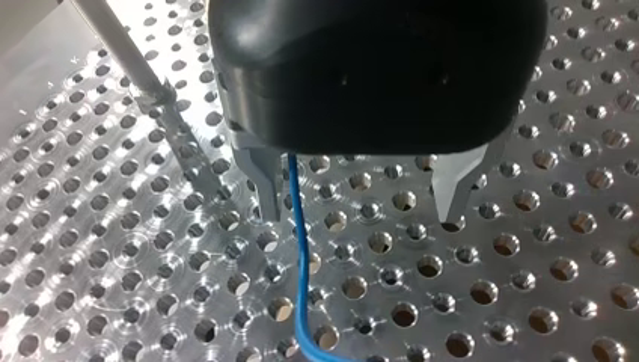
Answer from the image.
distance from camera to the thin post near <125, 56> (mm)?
206 mm
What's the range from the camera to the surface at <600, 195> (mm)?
169 mm
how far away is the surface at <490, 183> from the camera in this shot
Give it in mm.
179 mm
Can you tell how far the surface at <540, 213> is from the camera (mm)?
170 mm
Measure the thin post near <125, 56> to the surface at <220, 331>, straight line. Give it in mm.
129 mm
